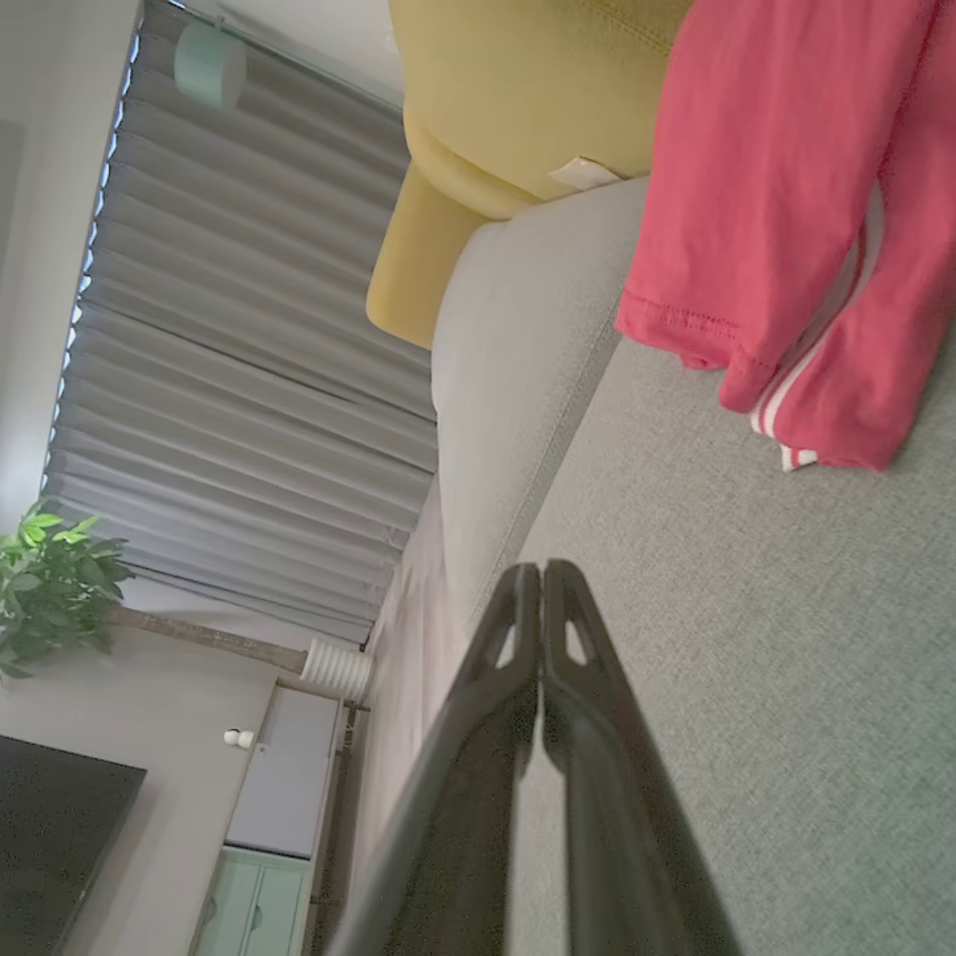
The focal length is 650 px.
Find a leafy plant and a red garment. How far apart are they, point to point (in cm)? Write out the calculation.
Leafy plant: at (52, 572), depth ≈ 305.2 cm
Red garment: at (831, 94), depth ≈ 17.8 cm
Difference in the image plane ≈ 239.0 cm
Depth difference = 305.2 - 17.8 = 287.4 cm
Total distance = sqrt(difference in the image plane^2 + depth difference^2) = sqrt(239.0^2 + 287.4^2) = 373.8 cm
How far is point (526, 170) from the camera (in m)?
1.165
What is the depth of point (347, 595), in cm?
427.1
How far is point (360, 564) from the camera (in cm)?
419.5
